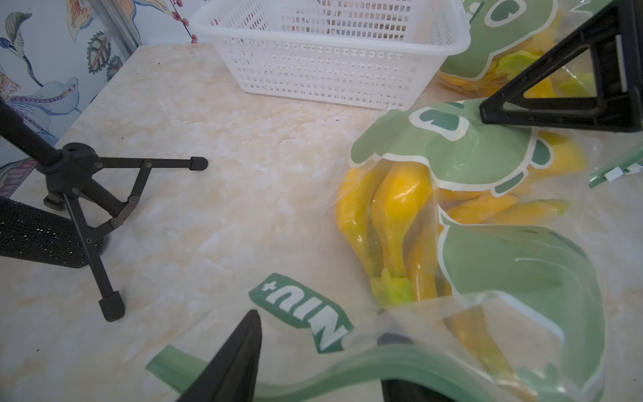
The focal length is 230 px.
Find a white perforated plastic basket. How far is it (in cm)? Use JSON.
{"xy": [360, 53], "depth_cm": 25.9}
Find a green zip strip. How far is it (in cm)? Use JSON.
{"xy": [400, 362], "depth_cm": 6.8}
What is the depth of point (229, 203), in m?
0.265
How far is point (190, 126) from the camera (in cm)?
33.9
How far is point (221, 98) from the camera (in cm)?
37.2
